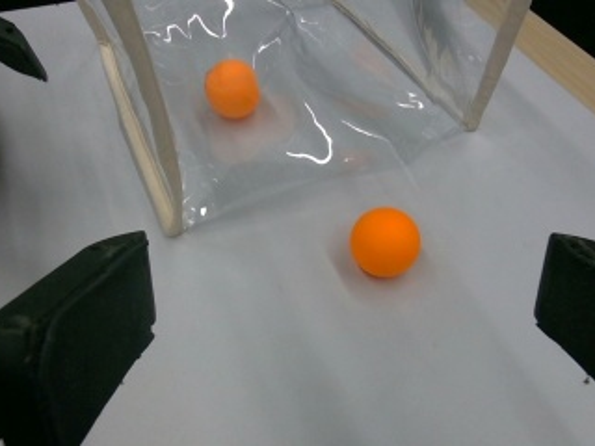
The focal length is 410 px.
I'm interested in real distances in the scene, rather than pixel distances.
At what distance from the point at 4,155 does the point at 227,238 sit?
0.552ft

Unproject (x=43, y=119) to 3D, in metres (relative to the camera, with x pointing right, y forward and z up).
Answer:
(-0.184, 0.298, 0.075)

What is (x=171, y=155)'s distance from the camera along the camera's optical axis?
0.631ft

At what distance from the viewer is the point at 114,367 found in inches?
2.81

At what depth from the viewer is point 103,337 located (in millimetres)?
68

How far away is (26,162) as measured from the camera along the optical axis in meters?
0.276

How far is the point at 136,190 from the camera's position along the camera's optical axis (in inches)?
10.52

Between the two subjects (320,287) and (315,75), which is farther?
(315,75)

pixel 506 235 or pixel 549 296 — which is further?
pixel 506 235

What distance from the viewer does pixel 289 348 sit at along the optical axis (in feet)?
0.707

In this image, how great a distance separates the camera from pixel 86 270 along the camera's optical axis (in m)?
0.069

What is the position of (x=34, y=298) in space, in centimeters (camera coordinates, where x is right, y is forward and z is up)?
(-3.9, 6.1, -1.1)

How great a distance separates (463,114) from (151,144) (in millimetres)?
234

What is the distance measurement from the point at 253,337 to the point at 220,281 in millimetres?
39

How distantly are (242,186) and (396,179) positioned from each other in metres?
0.106

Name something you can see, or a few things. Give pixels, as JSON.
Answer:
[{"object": "clear plastic bin", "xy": [317, 131]}]

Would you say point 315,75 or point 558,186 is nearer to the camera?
point 558,186

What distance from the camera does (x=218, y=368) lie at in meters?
0.209
